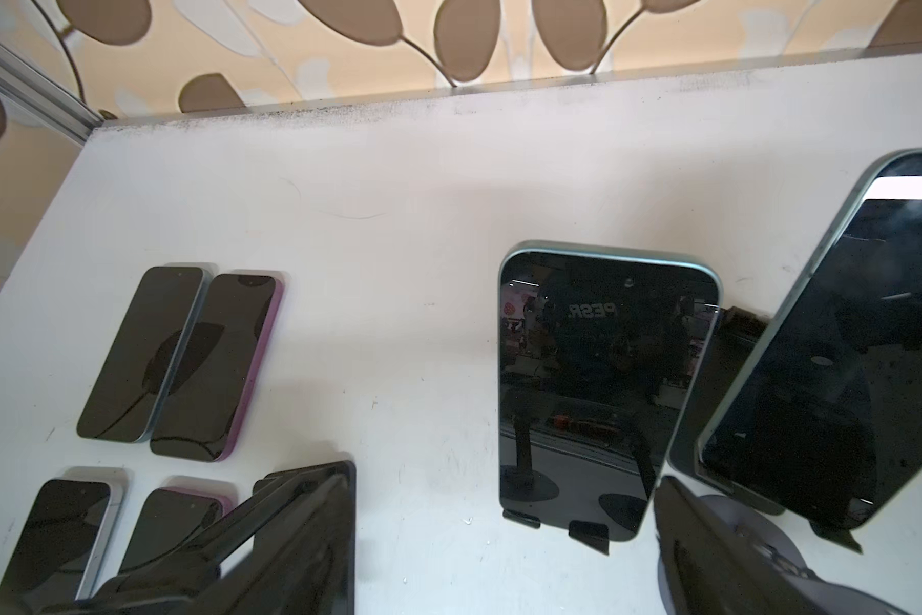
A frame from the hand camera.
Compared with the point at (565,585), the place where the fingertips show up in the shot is higher.
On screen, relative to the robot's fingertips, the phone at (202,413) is higher.
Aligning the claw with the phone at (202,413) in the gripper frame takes 10 inches to the left and 5 inches down.
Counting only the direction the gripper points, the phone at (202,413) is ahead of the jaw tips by 6 inches.
